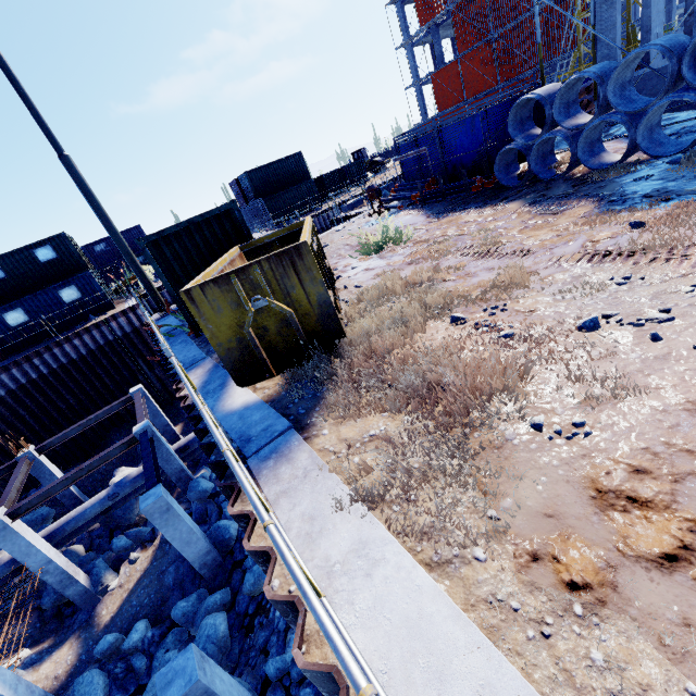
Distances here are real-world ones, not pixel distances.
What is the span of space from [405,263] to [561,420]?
6.27 metres

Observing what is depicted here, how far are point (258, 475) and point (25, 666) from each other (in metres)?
16.3

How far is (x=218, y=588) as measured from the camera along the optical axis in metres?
10.3

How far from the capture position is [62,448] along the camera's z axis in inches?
789

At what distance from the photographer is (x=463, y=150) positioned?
13070 mm

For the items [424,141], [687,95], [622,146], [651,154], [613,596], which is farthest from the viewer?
[424,141]

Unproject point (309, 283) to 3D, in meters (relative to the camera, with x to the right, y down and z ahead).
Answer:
(-0.53, -0.89, 4.77)

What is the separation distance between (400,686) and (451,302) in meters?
4.52

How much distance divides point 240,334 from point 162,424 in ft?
53.0

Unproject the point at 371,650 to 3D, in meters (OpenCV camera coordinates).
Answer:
(0.13, 1.67, 1.92)

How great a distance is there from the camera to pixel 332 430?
12.5ft

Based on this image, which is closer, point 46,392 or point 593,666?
point 593,666

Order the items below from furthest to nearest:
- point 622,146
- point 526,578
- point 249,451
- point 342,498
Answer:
point 622,146 → point 249,451 → point 342,498 → point 526,578

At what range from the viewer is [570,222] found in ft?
22.5

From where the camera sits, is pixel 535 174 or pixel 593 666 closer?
pixel 593 666

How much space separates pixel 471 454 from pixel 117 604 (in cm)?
1591

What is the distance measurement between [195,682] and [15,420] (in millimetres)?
20617

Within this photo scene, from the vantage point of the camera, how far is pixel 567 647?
1.68m

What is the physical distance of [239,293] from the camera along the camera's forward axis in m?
4.70

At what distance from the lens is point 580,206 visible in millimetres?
7457

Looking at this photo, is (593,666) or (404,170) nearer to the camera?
(593,666)

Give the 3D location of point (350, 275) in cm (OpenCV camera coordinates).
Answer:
(7, -190, 913)

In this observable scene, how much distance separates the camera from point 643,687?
4.90ft
